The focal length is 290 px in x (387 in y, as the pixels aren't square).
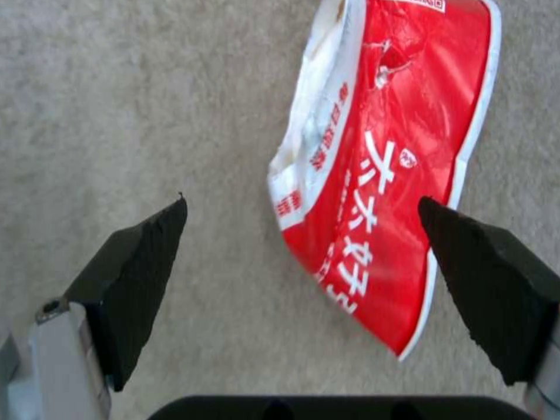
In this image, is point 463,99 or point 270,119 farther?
point 270,119

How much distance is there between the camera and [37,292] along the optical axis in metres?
0.20

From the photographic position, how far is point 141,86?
19.4cm

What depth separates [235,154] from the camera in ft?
0.60

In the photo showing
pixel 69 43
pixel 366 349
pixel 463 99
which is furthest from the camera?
pixel 69 43

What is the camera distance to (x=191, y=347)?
0.601 feet

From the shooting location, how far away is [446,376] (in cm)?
16.0

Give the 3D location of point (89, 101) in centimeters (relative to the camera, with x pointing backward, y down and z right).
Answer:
(-19.9, -5.8, -13.5)

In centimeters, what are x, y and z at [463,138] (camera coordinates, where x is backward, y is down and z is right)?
(-13.9, -2.7, 9.2)

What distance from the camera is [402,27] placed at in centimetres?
13.9

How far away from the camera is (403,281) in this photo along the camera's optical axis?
142mm

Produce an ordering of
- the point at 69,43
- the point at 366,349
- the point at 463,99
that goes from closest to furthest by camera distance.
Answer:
the point at 463,99 < the point at 366,349 < the point at 69,43

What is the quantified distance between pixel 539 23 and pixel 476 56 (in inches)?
2.28

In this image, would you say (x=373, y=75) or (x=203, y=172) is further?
(x=203, y=172)

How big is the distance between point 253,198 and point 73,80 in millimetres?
148

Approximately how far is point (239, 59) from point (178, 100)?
4.6cm

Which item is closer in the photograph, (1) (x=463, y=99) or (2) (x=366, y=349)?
(1) (x=463, y=99)

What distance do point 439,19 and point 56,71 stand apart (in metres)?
0.25

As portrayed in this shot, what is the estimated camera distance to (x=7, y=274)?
205mm

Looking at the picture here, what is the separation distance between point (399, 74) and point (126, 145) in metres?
0.17

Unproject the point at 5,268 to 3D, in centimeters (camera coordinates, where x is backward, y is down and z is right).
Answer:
(-20.5, 3.2, -20.0)

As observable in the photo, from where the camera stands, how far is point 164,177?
189 mm
